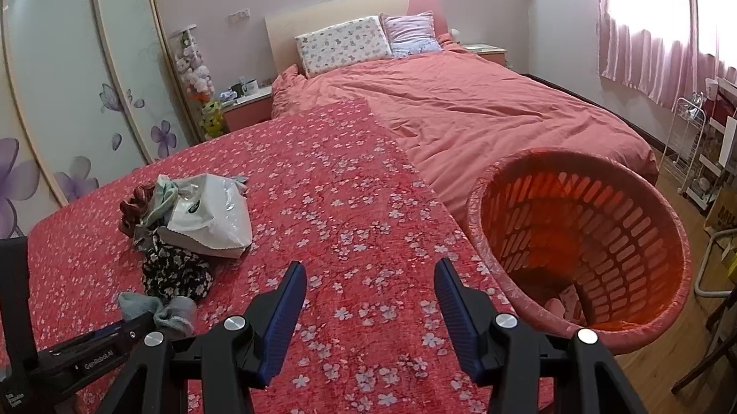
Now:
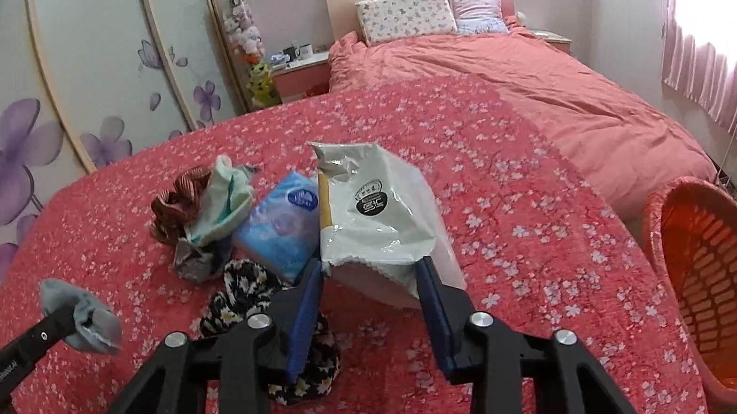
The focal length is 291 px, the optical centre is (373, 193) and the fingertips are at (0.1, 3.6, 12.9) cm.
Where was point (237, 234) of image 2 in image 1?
[167, 216]
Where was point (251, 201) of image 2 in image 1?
[174, 195]
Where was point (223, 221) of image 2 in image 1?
[159, 210]
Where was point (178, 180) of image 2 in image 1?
[135, 190]
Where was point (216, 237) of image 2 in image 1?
[155, 218]
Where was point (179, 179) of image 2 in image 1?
[136, 189]
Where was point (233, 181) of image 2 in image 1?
[166, 186]
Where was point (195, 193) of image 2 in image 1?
[146, 197]
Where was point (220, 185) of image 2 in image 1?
[160, 191]
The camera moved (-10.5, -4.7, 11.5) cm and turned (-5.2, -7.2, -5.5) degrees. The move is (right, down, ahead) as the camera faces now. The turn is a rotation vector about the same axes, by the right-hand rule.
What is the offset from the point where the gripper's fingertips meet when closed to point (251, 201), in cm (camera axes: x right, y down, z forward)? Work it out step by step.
In image 1: (174, 195)
Lens distortion: too large to triangulate
Depth by eye ≈ 17.5 cm
Right of the camera ≈ -7.8 cm
Down from the camera ≈ 0.5 cm
From the fingertips = (right, down, depth) − fingertips = (-7.8, 0.5, 17.5) − (0.1, 3.6, 12.9) = (-7.9, -3.1, 4.6) cm
Would closing now pinch that exact spot? no
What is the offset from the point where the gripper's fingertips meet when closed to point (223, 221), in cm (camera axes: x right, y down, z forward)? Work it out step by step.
In image 1: (159, 210)
Lens distortion: too large to triangulate
Depth by eye ≈ 17.3 cm
Right of the camera ≈ -9.9 cm
Down from the camera ≈ 1.8 cm
From the fingertips = (right, down, depth) − fingertips = (-9.9, 1.8, 17.3) − (0.1, 3.6, 12.9) = (-10.0, -1.8, 4.4) cm
Would closing now pinch that exact spot? no
